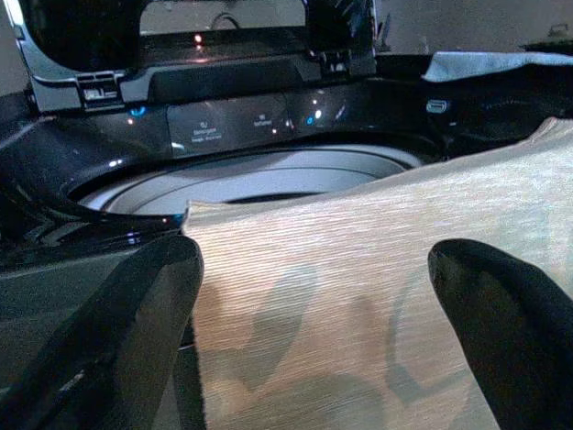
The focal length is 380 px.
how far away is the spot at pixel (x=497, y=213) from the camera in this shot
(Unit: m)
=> 0.190m.
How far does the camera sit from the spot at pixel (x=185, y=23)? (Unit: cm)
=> 45.0cm.
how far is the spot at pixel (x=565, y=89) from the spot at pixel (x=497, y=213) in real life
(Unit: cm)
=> 19.8cm.
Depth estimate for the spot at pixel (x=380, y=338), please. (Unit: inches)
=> 7.0in.
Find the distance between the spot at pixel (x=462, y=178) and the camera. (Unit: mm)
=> 182mm.
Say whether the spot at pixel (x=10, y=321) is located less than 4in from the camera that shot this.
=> No.
